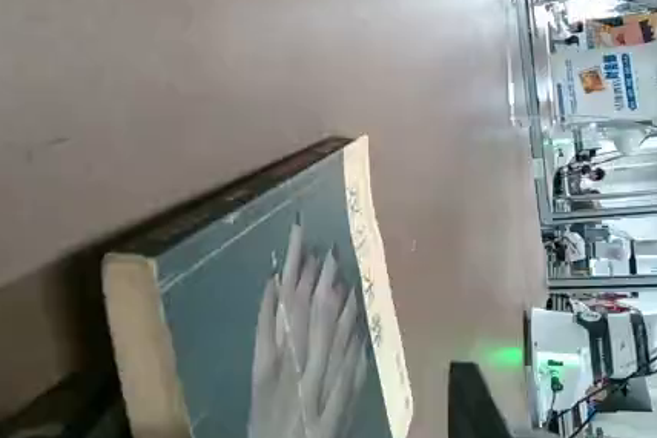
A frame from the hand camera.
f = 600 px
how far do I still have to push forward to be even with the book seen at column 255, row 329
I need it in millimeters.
approx. 9 mm

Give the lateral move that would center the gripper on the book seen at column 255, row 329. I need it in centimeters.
left 1.4 cm

